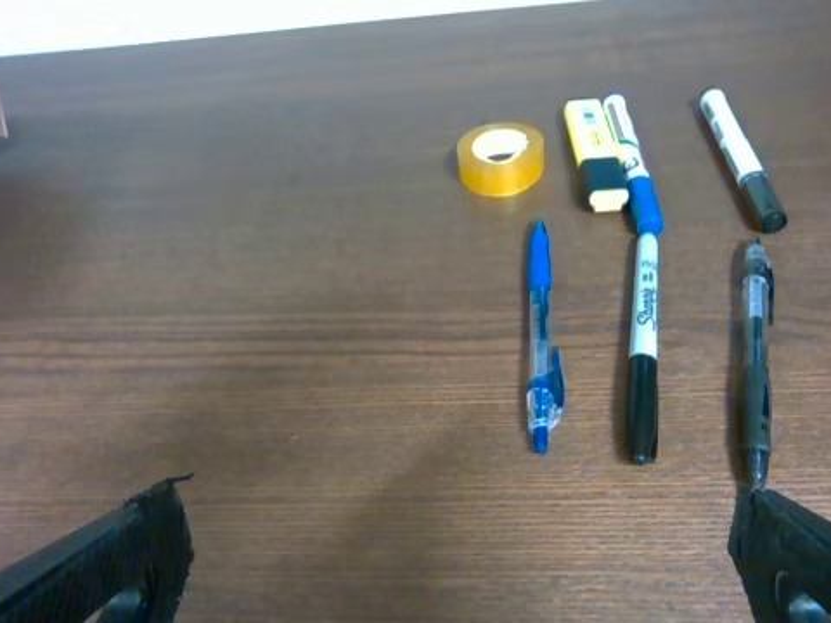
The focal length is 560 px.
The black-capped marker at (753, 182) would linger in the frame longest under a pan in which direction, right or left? right
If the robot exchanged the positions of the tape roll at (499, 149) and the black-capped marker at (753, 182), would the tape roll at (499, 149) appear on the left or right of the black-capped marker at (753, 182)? right
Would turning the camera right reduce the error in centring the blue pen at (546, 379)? yes
